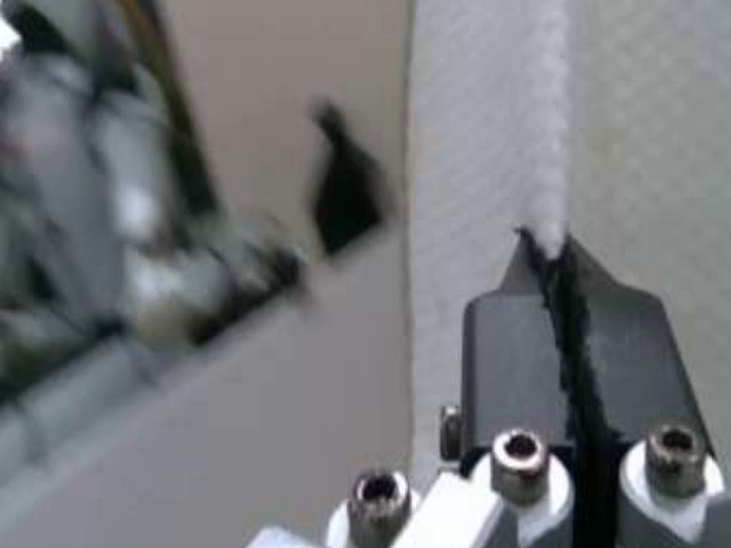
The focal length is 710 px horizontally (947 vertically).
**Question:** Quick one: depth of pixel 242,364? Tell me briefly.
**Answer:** Close to 0.965 m.

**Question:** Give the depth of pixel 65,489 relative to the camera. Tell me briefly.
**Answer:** Close to 0.797 m.

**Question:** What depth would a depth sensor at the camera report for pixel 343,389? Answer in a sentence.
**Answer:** It's 1.078 m away.

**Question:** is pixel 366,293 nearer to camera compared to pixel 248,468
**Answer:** No.

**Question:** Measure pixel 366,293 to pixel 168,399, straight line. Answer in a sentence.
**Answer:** I'd say 0.352 m.

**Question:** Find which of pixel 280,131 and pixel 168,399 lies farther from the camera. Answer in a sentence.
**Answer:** Pixel 280,131, it's more distant.

